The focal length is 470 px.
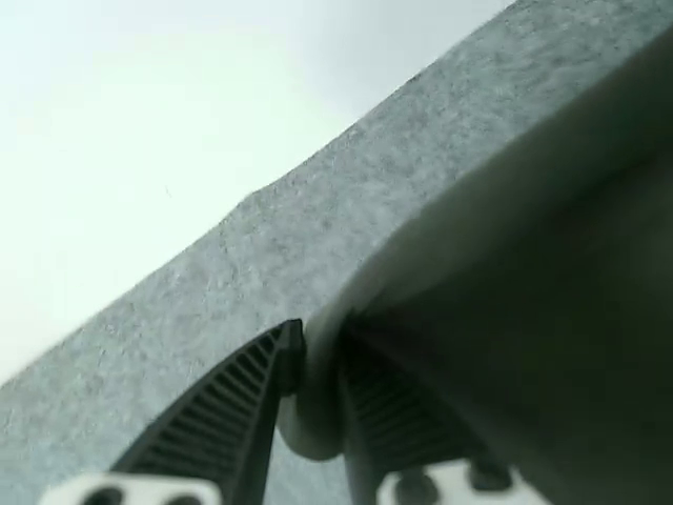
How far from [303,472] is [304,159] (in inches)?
7.29

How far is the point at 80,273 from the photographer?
33.2 cm

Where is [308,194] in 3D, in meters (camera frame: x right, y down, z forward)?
(-0.016, -0.037, 0.298)

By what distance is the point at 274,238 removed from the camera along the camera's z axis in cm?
30.3

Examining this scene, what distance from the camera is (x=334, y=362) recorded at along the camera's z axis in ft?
0.400

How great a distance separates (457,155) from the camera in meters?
0.253

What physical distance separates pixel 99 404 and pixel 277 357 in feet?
0.938

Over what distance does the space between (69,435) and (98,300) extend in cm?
10.0

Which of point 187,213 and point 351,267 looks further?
point 187,213

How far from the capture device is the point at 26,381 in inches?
15.61

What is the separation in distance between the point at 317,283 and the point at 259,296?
4.2 centimetres

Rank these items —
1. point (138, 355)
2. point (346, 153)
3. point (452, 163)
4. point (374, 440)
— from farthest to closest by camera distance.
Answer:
point (138, 355) → point (346, 153) → point (452, 163) → point (374, 440)

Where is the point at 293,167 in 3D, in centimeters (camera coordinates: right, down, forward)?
(-2.6, -5.6, 30.9)

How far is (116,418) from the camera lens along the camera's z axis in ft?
1.085

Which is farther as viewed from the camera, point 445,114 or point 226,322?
point 226,322

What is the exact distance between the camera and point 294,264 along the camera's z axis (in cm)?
29.0

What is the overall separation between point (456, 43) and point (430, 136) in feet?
0.186

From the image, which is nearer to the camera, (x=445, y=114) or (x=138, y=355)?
(x=445, y=114)

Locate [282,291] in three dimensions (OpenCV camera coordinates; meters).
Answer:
(-0.032, 0.023, 0.289)

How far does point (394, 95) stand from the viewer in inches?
11.13

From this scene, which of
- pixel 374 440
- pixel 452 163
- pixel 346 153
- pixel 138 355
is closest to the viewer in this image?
pixel 374 440

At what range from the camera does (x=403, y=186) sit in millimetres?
266
